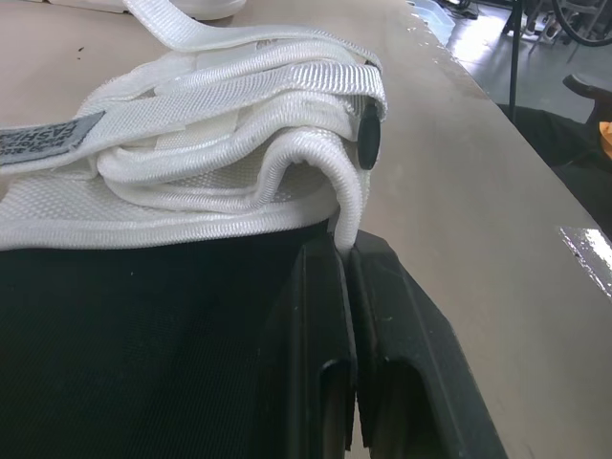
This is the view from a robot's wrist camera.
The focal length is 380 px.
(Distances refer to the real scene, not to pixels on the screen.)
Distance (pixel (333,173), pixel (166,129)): 4.6 centimetres
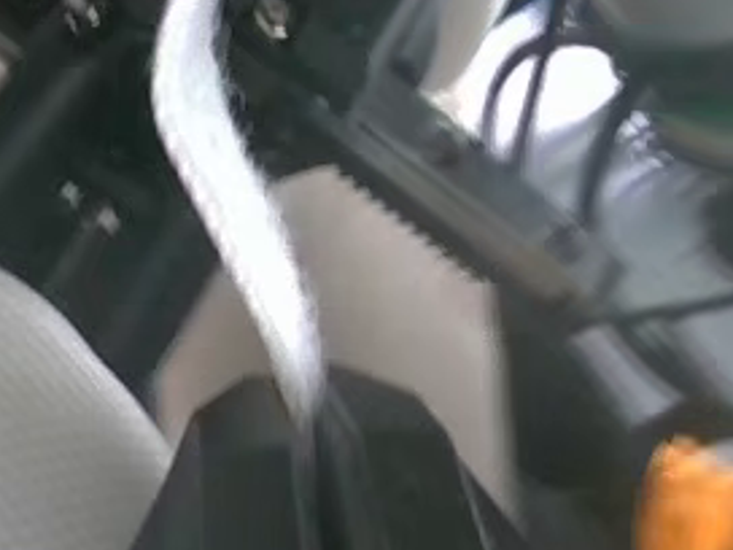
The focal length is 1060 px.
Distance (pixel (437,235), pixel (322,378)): 4.8 centimetres
